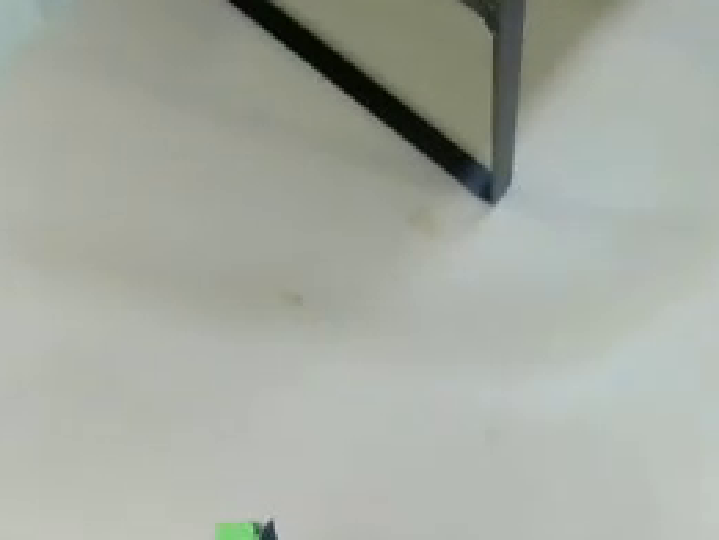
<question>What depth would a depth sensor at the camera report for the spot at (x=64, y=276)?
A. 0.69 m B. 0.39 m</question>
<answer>B</answer>
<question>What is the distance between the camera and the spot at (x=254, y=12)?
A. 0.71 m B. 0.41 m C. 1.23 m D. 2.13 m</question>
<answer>B</answer>
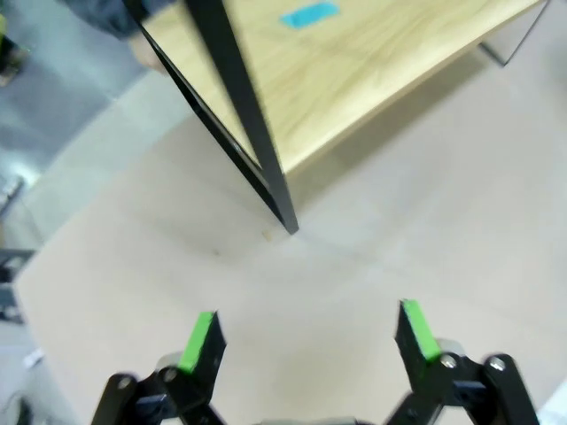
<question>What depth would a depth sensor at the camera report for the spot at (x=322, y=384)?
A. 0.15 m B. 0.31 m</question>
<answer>B</answer>
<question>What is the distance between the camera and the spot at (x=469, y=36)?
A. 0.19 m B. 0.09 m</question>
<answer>A</answer>
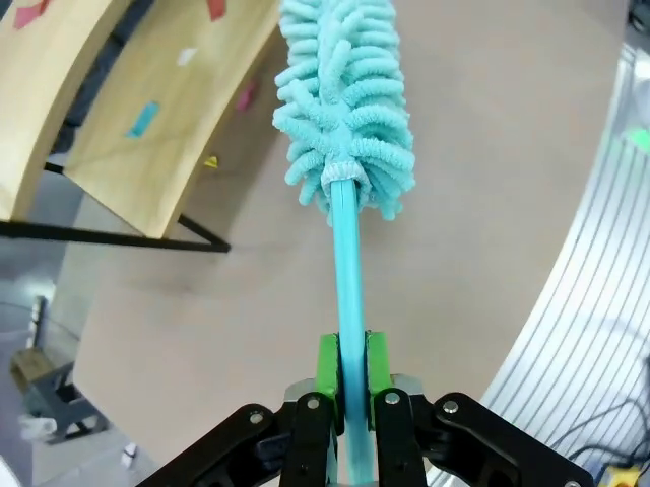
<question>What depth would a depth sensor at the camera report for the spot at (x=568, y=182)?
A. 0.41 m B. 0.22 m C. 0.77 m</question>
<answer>A</answer>
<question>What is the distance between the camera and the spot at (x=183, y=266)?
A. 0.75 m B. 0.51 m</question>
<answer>B</answer>
